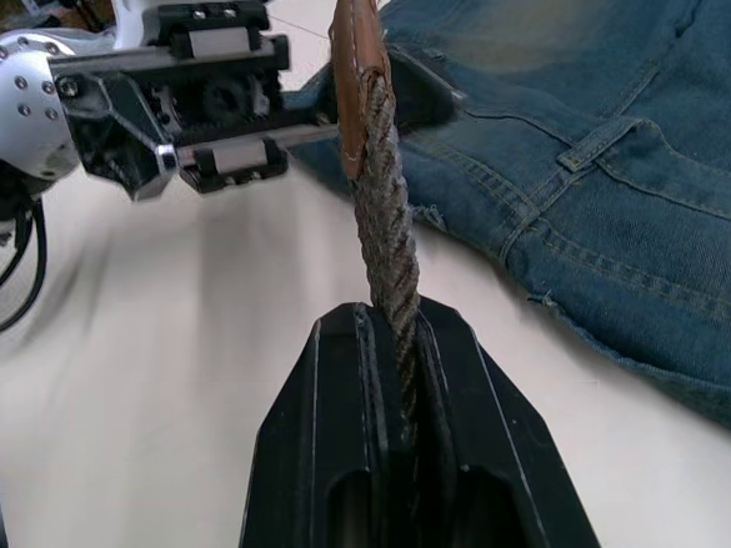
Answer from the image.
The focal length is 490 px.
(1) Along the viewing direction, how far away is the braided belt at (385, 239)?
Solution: Approximately 3.2 in
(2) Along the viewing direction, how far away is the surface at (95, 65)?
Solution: Approximately 5.9 in
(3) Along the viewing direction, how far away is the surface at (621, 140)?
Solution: Approximately 10.5 in
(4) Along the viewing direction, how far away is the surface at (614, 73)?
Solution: Approximately 12.1 in
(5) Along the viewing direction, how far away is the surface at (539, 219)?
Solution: Approximately 9.7 in
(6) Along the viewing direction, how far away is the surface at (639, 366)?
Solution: Approximately 7.7 in
